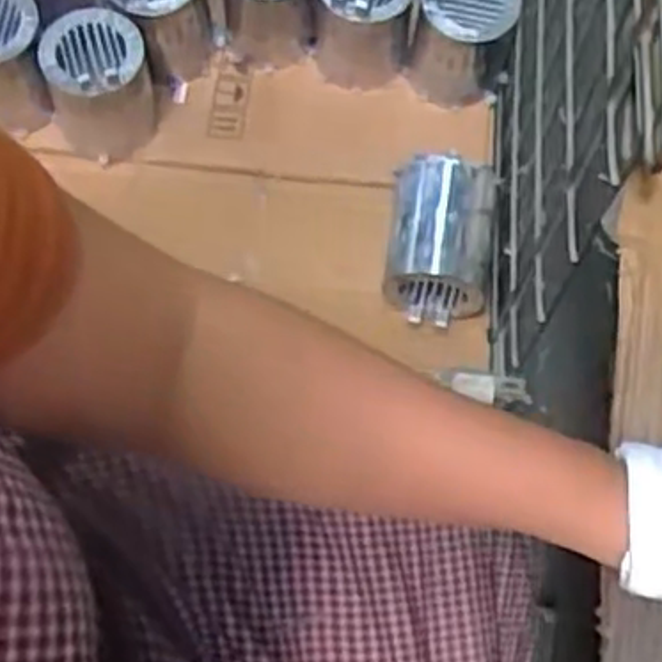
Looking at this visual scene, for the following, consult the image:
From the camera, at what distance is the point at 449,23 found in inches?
36.11

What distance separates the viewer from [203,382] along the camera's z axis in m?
0.439

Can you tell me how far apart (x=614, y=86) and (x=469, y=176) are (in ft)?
1.038

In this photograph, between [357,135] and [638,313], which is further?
[357,135]

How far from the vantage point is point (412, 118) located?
1019 millimetres

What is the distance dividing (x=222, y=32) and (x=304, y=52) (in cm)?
8.1

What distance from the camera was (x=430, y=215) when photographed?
2.880ft

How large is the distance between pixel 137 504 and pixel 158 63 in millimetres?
527

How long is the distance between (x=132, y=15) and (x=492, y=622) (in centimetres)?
58.2

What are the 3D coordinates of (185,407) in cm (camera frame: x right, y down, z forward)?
(-6.0, 3.1, 44.1)

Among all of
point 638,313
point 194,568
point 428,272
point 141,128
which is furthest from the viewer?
point 141,128

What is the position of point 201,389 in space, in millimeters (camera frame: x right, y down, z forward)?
(-53, 24, 439)

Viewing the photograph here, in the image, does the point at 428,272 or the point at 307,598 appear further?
the point at 428,272

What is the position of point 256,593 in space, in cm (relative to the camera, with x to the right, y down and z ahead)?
(-4.1, 14.5, 59.5)

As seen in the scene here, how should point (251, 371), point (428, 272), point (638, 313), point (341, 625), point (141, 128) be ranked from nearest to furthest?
point (251, 371) < point (638, 313) < point (341, 625) < point (428, 272) < point (141, 128)

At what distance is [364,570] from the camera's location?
64.0 cm

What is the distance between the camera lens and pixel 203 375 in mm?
438

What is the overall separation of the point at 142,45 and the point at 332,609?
1.710ft

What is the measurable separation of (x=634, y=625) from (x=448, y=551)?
208mm

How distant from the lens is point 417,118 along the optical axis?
102.0 centimetres

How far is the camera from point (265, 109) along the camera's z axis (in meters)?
1.018

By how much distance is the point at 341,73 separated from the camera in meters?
1.023

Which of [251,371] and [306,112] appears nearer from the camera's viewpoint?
[251,371]
